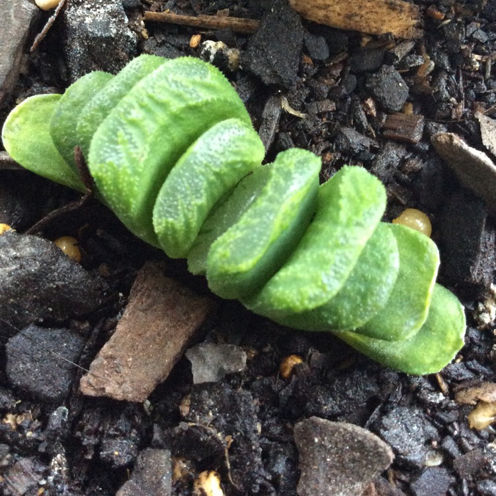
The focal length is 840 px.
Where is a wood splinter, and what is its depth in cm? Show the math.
Position in the image: (205, 21)
Endpoints: (143, 16), (258, 26)
Size in pixels = √((258 − 143)² + (26 − 16)²) = 115 px
True size ≈ 1.3 cm
Depth = focal length × true size / size in pixels = 840 × 1.3 / 115 = 9.5 cm
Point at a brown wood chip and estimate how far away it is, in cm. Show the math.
Position in the image: (147, 337)
Endpoints: (106, 395), (182, 286)
Size in pixels = √((182 − 106)² + (395 − 286)²) = 133 px
True size ≈ 1.3 cm
Depth = focal length × true size / size in pixels = 840 × 1.3 / 133 = 8.2 cm
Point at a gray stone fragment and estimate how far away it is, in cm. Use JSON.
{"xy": [43, 362], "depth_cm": 8.2}
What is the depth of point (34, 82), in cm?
9.2
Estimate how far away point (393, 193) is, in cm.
9.2
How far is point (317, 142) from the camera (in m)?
0.09
